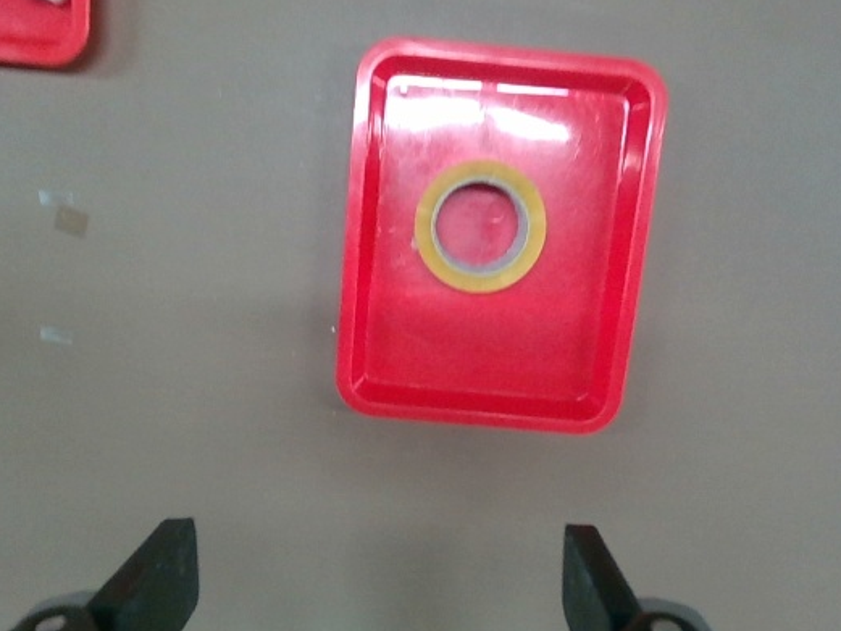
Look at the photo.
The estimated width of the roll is 11.8 cm.
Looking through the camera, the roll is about 57.6 cm away.
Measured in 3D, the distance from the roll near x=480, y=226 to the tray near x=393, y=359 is 15.0 cm.
